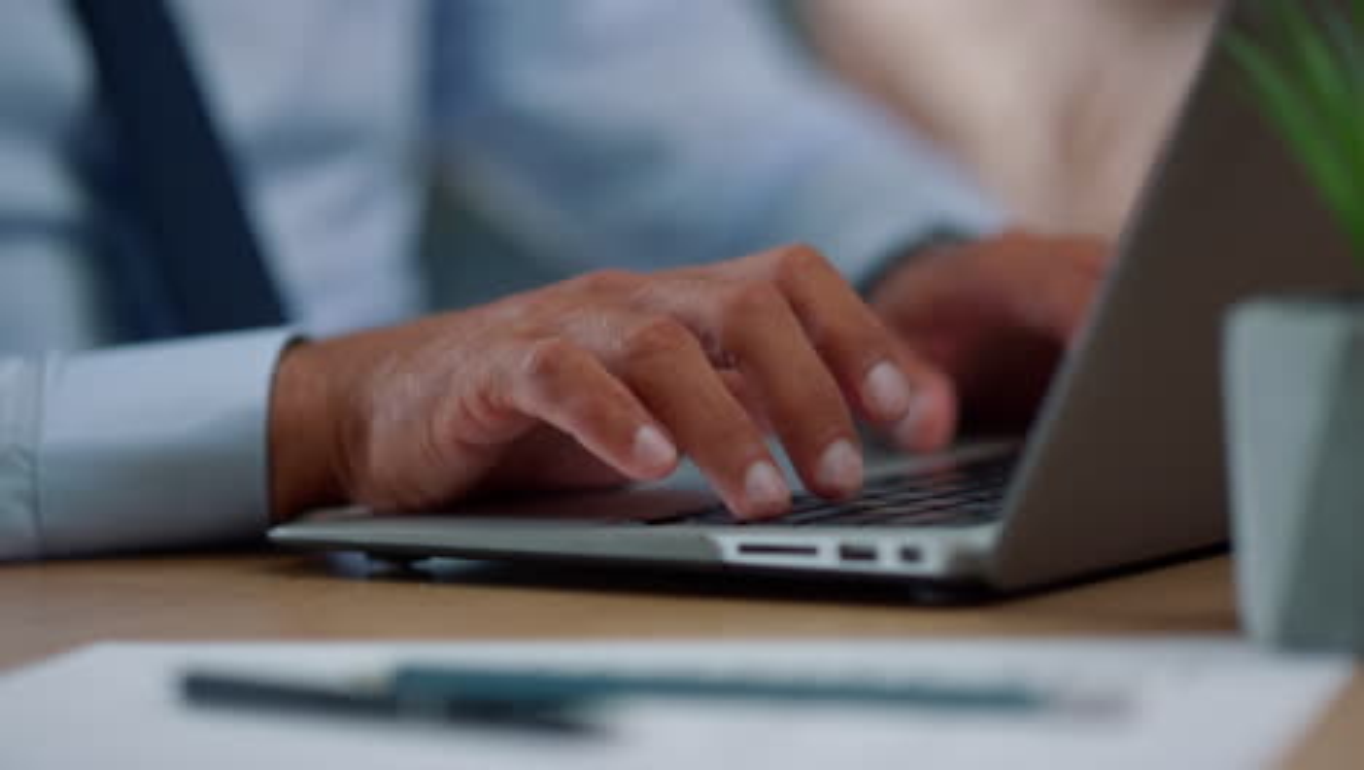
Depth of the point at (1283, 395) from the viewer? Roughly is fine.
Looks like 57 cm.
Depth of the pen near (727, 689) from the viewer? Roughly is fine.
Looks like 55 cm.
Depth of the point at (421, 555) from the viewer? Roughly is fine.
Looks like 78 cm.
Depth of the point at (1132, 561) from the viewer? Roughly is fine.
Looks like 70 cm.
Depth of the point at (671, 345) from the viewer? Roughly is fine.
Looks like 78 cm.
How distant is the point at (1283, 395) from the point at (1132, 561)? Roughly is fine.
Roughly 13 cm.
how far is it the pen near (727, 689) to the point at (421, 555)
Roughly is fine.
Roughly 25 cm.
